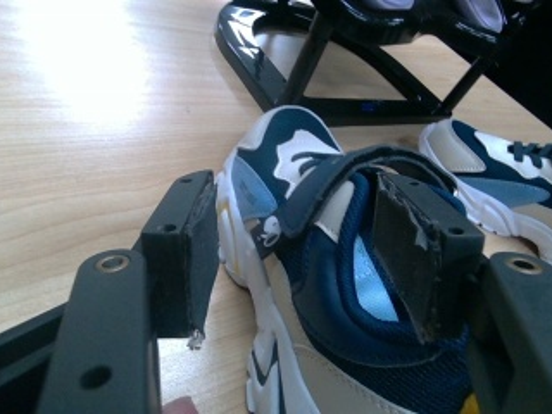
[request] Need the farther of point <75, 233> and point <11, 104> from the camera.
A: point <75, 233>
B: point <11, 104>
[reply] B
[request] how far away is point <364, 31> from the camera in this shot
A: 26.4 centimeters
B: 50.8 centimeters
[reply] A
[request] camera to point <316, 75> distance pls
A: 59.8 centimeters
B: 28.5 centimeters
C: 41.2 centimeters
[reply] C
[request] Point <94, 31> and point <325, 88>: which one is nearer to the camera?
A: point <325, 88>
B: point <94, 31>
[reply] B
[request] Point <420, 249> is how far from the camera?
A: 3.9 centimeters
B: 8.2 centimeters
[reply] B
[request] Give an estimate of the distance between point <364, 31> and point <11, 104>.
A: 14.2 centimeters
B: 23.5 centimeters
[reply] B
